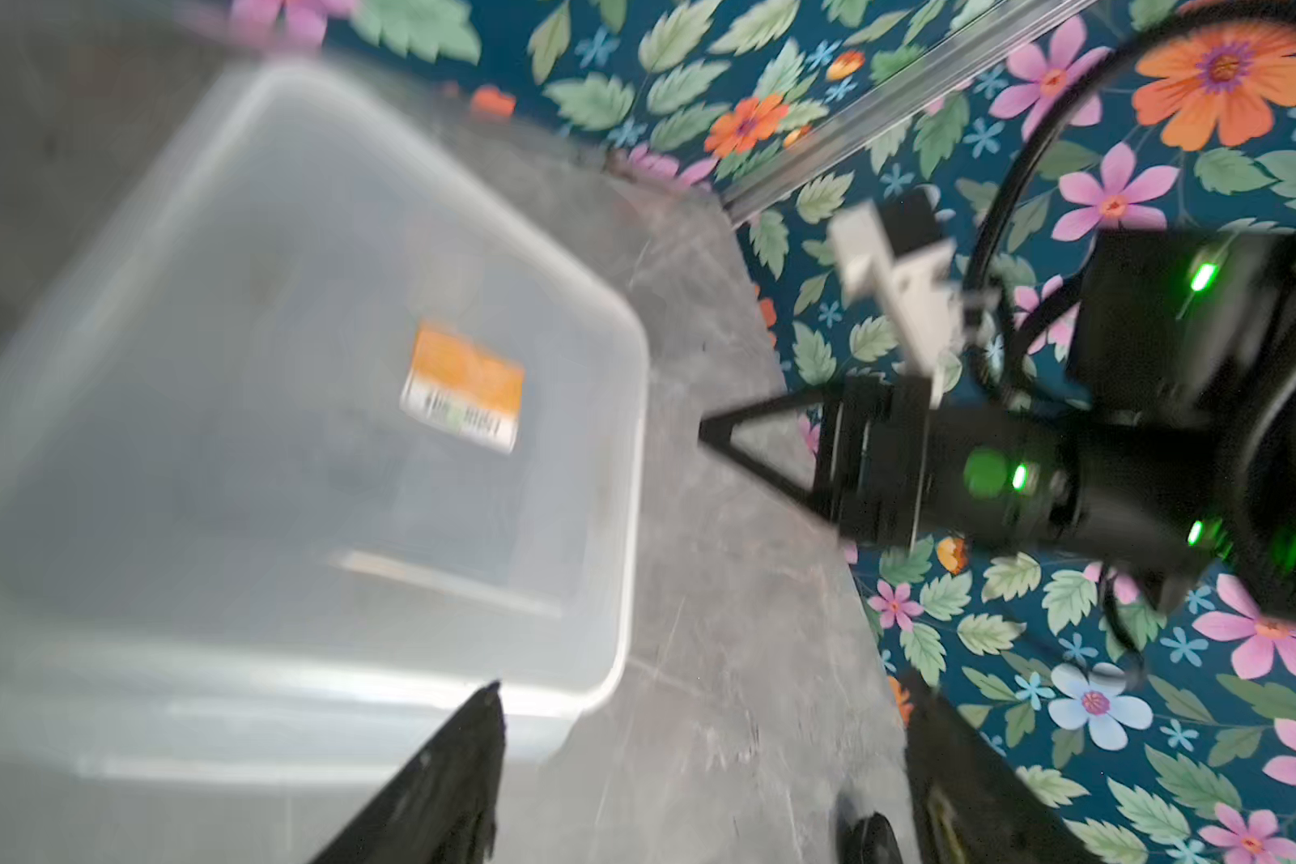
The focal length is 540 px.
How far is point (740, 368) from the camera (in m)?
0.531
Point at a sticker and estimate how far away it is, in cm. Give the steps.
Position in the image: (464, 387)
Edge pixels: (450, 432), (480, 349)
Size in pixels = √((480 - 450)² + (432 - 349)²) = 88 px
Actual size ≈ 4.6 cm
Distance from the camera = focal length · actual size / size in pixels = 540 · 4.6 / 88 = 28.2 cm
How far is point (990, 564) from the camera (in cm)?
60.8
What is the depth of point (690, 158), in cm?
54.3
